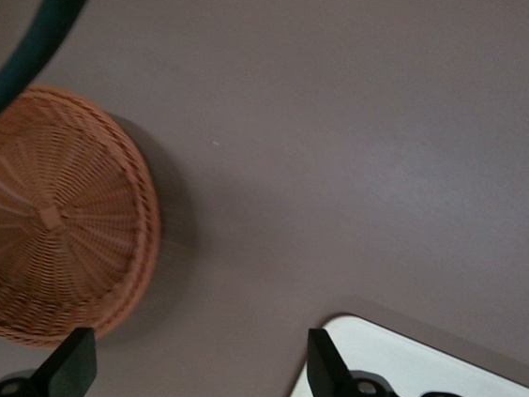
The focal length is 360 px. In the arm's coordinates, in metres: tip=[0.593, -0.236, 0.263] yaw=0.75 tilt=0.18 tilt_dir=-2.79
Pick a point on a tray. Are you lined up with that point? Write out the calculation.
Tray: pixel (416, 365)
Where the gripper would land: (255, 239)
Gap right in the image ≈ 0.178 m
Gap up in the image ≈ -0.137 m
Image right, in the arm's axes = (cos(yaw), sin(yaw)) = (cos(0.75), sin(0.75)) = (0.732, 0.682)
Image up, in the arm's axes = (-sin(yaw), cos(yaw)) = (-0.682, 0.732)
Move = gap right × image right + gap up × image up = 0.178 × (0.732, 0.682) + (-0.137) × (-0.682, 0.732) = (0.224, 0.021) m
Goal = tip + move = (0.593, -0.236) + (0.224, 0.021) = (0.817, -0.215) m
Length of the move = √(0.224² + 0.021²) = 0.225 m
Lined up (within 0.02 m)? 0.225 ≥ 0.02, so no
